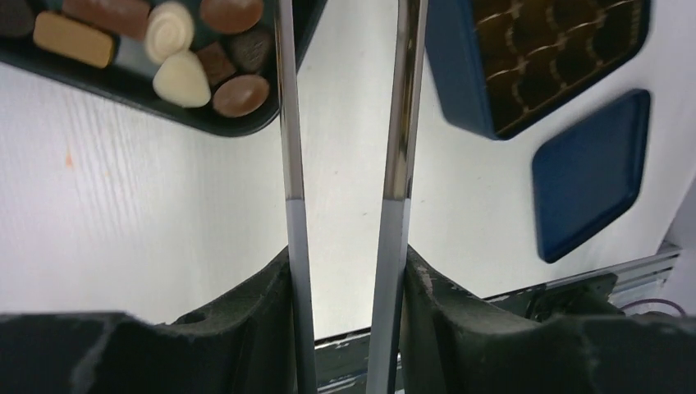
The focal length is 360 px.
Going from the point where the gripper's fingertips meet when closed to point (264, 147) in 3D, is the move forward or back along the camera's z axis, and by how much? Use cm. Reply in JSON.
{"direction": "forward", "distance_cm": 11.8}

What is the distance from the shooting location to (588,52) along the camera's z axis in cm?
30.9

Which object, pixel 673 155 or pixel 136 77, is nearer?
pixel 136 77

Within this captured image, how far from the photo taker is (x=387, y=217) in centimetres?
10.4

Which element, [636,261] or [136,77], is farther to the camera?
[636,261]

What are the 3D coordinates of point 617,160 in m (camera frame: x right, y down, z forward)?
(0.349, -0.050, 0.464)

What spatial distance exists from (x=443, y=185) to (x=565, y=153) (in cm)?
17.3

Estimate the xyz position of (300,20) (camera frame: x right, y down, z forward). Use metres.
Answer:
(-0.034, -0.114, 0.226)

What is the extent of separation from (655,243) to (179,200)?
0.755 m

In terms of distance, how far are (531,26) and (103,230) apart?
0.353 m

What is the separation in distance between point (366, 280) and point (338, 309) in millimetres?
42

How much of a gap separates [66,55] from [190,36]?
0.064m

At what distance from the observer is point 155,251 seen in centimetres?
26.5

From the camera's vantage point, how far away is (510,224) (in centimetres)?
42.7

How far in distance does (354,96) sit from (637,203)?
508 millimetres

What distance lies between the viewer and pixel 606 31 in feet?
1.020

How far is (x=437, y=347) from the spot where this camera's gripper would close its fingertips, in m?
0.086

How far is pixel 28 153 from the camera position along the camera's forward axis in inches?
8.26

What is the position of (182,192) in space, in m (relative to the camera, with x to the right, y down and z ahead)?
(-0.124, -0.004, 0.256)

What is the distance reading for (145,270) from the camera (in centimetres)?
26.8

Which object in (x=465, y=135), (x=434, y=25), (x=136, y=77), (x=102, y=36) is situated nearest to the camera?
(x=102, y=36)

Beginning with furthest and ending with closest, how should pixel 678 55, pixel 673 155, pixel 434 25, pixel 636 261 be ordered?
pixel 636 261 > pixel 673 155 > pixel 678 55 > pixel 434 25

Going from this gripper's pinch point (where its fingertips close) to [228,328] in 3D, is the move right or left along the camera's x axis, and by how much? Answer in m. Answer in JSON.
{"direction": "left", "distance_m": 0.018}

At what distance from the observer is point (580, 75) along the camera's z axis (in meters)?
0.307

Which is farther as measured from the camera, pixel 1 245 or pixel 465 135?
pixel 465 135

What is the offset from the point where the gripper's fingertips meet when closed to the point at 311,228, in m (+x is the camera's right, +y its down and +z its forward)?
(-0.035, 0.008, 0.164)

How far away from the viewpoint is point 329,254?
333 millimetres
